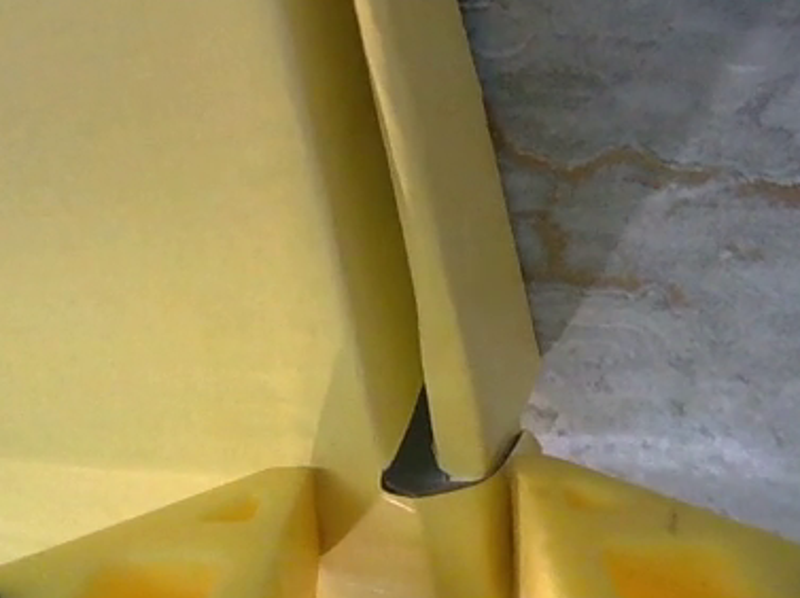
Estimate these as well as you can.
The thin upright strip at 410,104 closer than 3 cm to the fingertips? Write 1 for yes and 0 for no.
0
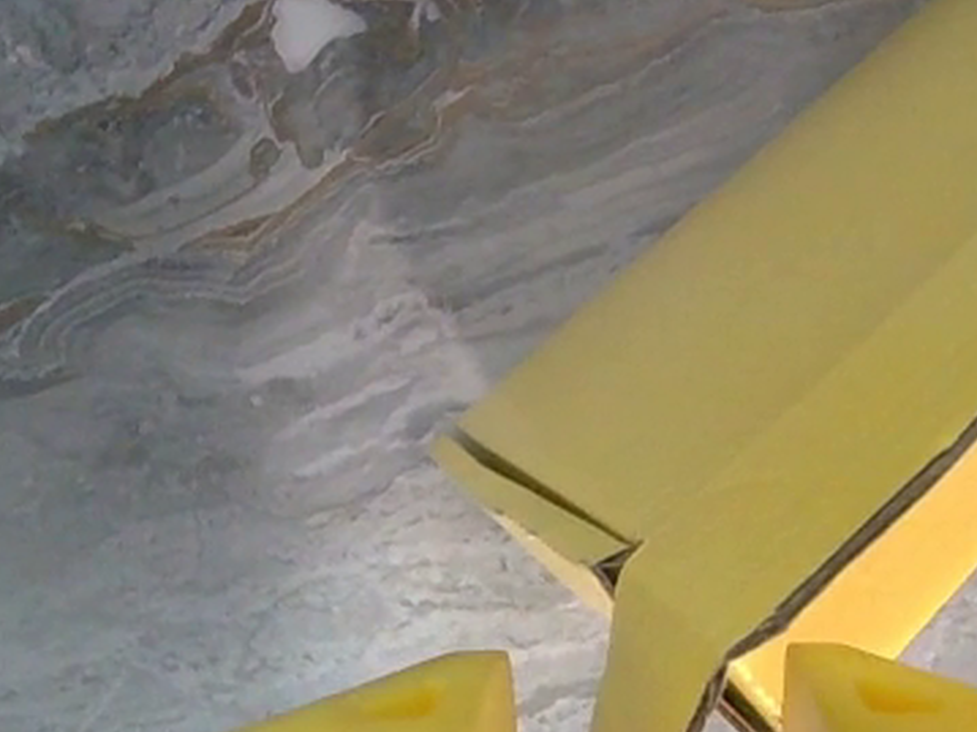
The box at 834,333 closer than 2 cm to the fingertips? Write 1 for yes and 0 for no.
0
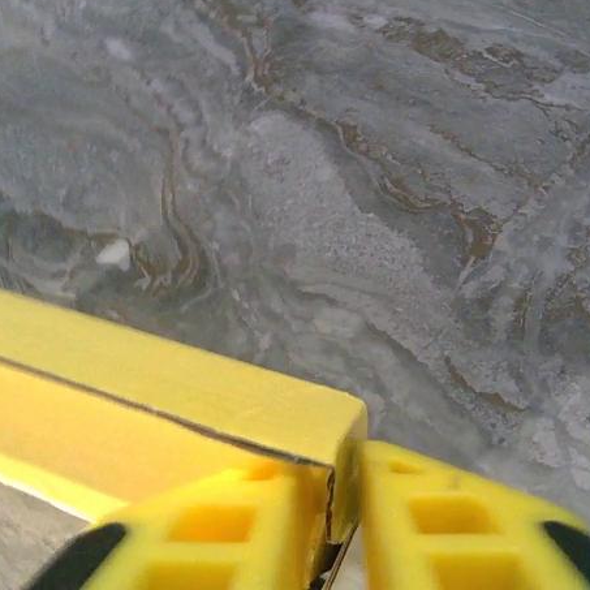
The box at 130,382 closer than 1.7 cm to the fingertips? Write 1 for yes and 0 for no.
0
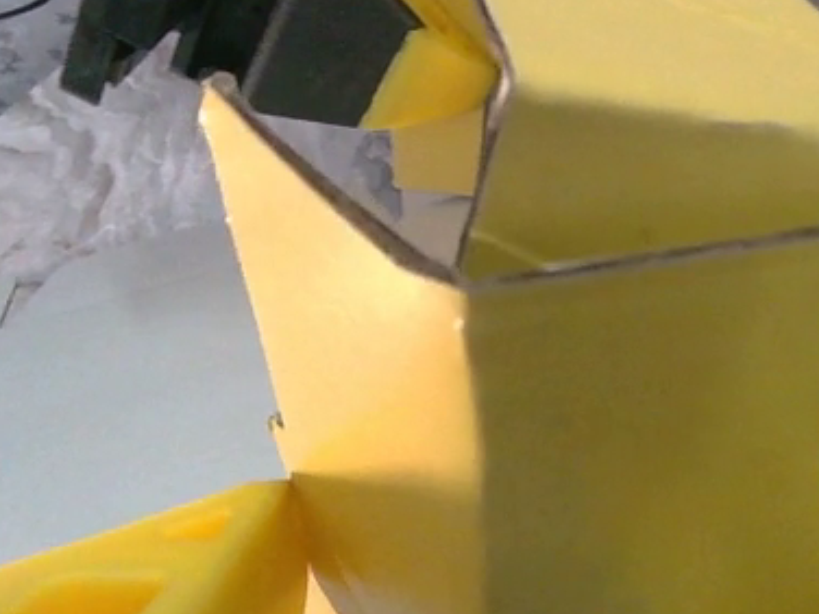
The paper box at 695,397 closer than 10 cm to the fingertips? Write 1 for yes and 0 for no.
1
